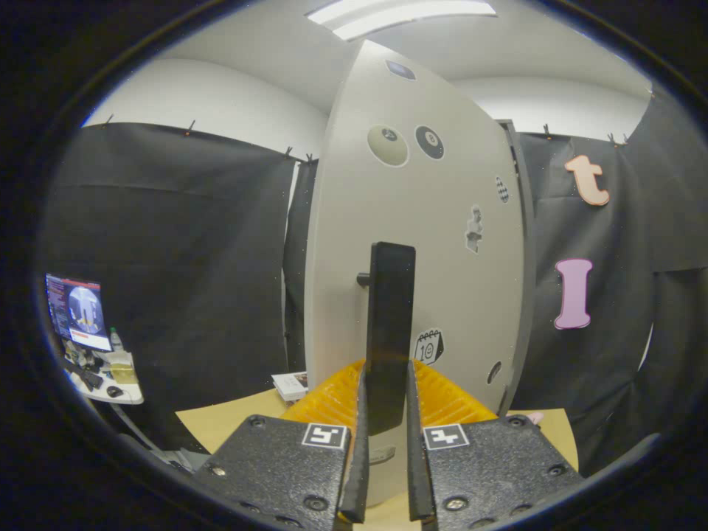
Query: Please determine how far apart the surface at (214, 377) and the surface at (262, 322) are. Answer in m.
Result: approx. 0.46 meters
Query: For the log: distance between the surface at (266, 274) and the surface at (273, 316), in m?
Result: approx. 0.27 meters
Query: distance camera the surface at (299, 223)
Answer in m.
Result: approx. 1.34 meters
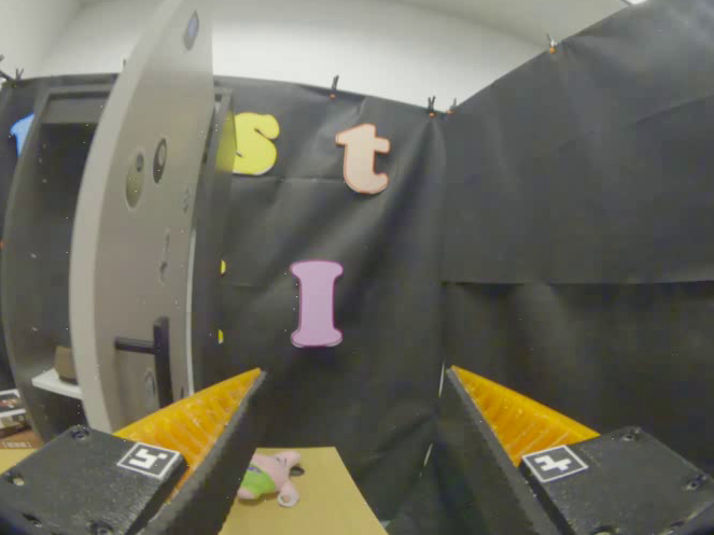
Query: Please determine how far apart the surface at (212, 154) and the surface at (225, 243) are. Answer in m.
Result: approx. 0.58 meters
Query: For the log: distance between the surface at (381, 381) and the surface at (320, 196), in m?
Result: approx. 0.73 meters
Query: distance camera the surface at (212, 154)
Answer in m.
Result: approx. 0.50 meters
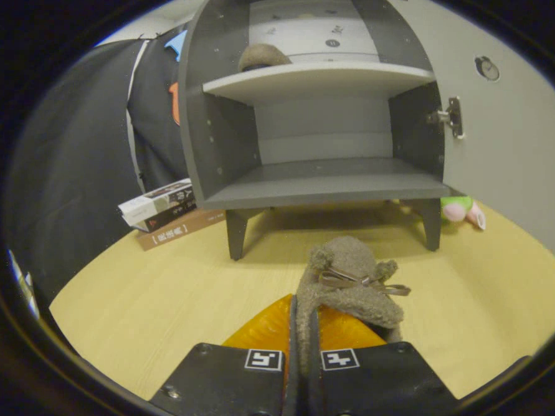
Query: Please determine how far apart the yellow table @ (144, 302) and the open shoe cabinet @ (324, 182) are. Answer in m.
Result: approx. 0.32 meters
Query: For the log: distance between the surface at (164, 160) and the surface at (416, 189), in m?
Result: approx. 0.91 meters
Query: distance camera the surface at (164, 160)
Answer in m.
Result: approx. 0.78 meters
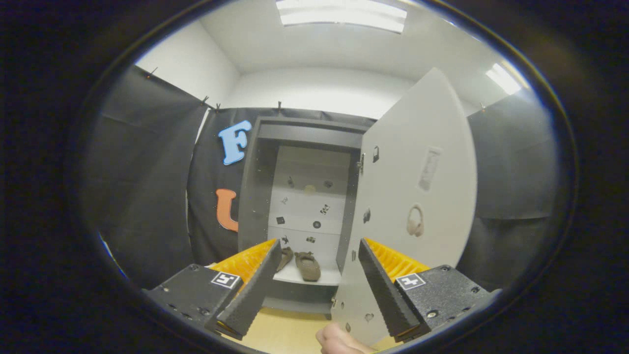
Query: Please determine how far apart the grey shoe cabinet @ (260, 162) and the surface at (332, 173) are. Answer in m.
Result: approx. 0.35 meters
Query: For the log: distance between the surface at (290, 218) and the surface at (275, 193), in m?
Result: approx. 0.15 meters
Query: distance camera the grey shoe cabinet @ (260, 162)
Answer in m.
Result: approx. 0.55 meters
